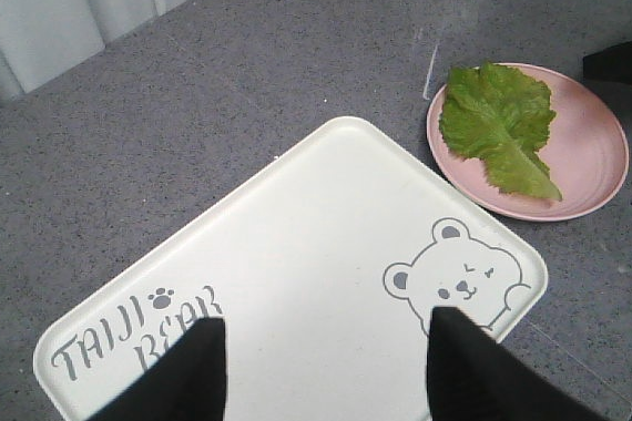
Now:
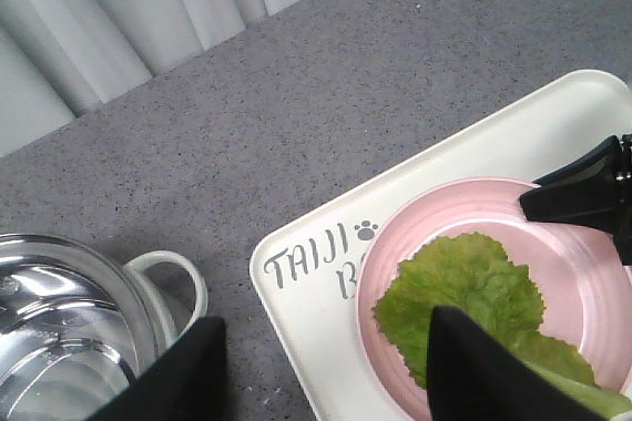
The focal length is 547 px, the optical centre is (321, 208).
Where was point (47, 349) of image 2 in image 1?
out of view
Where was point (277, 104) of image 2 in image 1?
[41, 185]
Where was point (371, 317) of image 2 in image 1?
hidden
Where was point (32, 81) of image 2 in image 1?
out of view
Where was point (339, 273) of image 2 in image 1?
[138, 348]
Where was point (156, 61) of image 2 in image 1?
out of view
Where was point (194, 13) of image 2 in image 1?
out of view
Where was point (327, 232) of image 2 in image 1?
[120, 307]
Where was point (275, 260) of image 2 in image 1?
[64, 351]
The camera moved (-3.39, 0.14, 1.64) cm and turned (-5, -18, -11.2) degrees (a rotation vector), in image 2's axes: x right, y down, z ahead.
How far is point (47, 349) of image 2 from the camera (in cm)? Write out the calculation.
In image 1: out of view, so can't triangulate
Depth by eye ≈ 43.9 cm
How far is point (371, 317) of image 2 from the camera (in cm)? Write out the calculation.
In image 1: hidden, so can't triangulate
Depth by eye ≈ 42.7 cm
